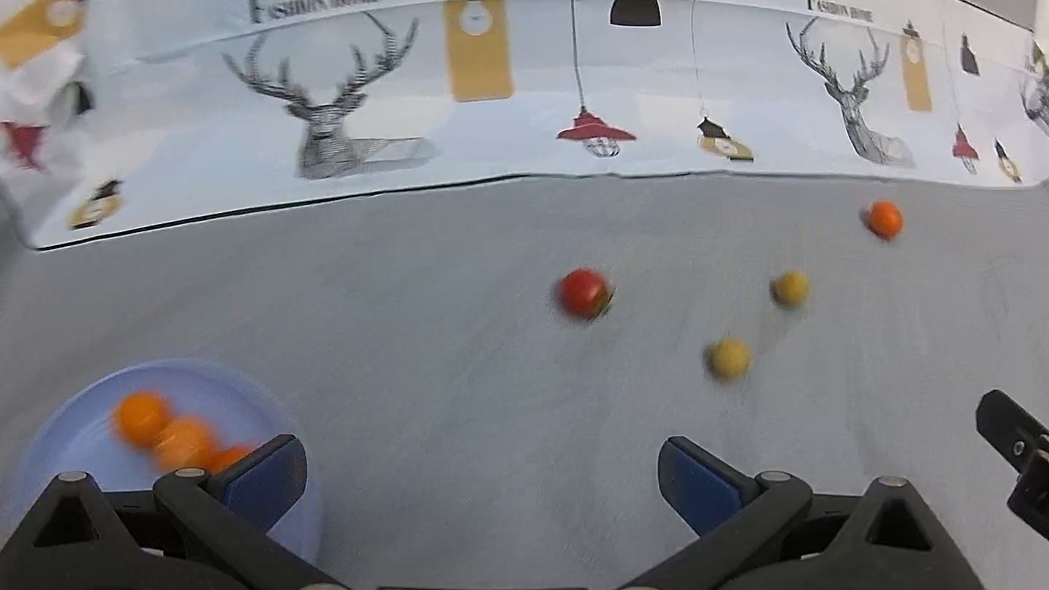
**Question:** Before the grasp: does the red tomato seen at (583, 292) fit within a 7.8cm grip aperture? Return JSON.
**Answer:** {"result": true}

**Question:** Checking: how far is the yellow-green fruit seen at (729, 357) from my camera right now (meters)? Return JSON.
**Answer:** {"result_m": 0.319}

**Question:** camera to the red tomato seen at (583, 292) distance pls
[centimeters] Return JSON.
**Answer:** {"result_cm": 34.4}

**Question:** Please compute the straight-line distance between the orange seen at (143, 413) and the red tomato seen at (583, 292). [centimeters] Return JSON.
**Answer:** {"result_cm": 27.9}

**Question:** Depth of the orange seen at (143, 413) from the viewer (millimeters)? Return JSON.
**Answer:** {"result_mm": 256}

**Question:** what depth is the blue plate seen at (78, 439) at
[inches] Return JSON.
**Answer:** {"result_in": 10.1}

